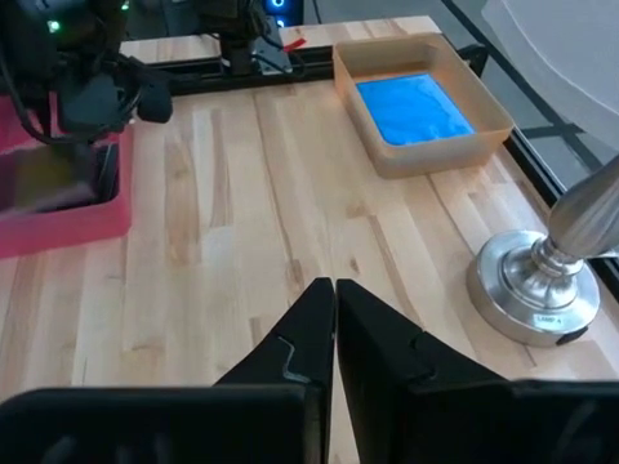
Looking through the camera, pixel (348,203) is about 0.549m away.
In camera coordinates, pixel (596,358) has a depth of 0.429m.
The camera sees pixel (29,432) at a depth of 0.035m.
The estimated depth of pixel (308,192) from the camera is 0.558m.
In camera coordinates, pixel (39,196) has a depth of 0.485m.
